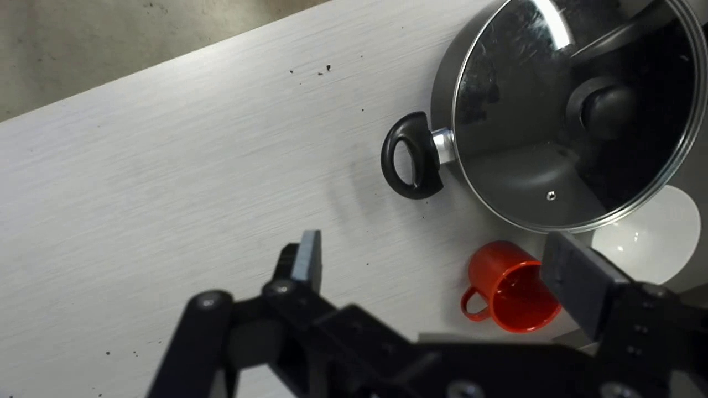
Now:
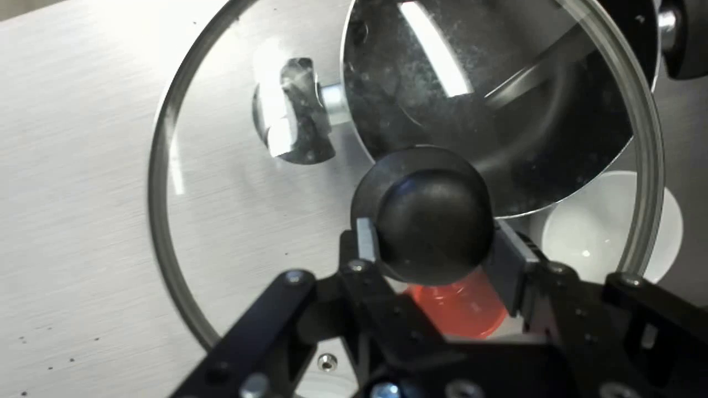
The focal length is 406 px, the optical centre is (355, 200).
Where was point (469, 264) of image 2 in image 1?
moved
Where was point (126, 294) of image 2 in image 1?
hidden
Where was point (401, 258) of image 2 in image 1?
moved
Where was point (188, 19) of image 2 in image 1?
[285, 69]
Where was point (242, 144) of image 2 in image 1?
[331, 174]
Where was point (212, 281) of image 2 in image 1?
hidden
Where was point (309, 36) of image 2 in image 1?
[390, 79]
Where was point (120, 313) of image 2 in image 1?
hidden
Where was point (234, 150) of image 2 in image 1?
[324, 180]
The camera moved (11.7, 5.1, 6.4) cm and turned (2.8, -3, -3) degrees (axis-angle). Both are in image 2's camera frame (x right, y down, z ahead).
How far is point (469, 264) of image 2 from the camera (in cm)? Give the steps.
Match in image 1: it moved, so can't triangulate
Estimated depth: about 15.9 cm
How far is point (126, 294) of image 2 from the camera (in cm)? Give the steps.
Match in image 1: hidden, so can't triangulate
Estimated depth: about 46.6 cm
